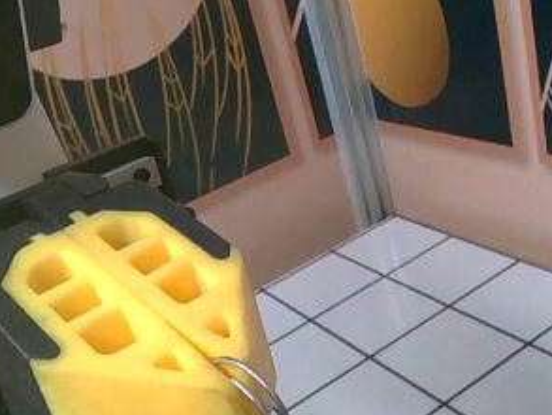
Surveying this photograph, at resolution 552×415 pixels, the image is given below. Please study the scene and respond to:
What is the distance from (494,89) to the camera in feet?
2.399

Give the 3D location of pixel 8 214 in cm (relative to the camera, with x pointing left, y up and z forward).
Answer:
(6.6, -0.2, 18.3)

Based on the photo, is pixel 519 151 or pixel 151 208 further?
pixel 519 151

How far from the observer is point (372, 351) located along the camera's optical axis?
690 millimetres

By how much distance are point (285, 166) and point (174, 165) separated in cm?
14.5

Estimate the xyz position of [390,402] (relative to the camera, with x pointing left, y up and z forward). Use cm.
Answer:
(-9.7, -16.4, 61.7)

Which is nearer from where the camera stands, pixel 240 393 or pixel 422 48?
pixel 240 393

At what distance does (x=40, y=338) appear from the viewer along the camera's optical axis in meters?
0.141

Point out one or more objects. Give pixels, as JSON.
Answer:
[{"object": "wire keyring", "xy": [268, 402]}]

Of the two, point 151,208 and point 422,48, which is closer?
point 151,208

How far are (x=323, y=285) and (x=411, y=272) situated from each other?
98 millimetres

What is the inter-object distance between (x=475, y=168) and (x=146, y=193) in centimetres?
66.7

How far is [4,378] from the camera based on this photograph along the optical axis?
156 mm

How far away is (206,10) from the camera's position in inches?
32.12

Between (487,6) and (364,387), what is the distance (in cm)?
36.5

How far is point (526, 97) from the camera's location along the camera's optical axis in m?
0.699

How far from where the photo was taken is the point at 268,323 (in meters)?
0.783

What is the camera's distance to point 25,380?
0.472ft
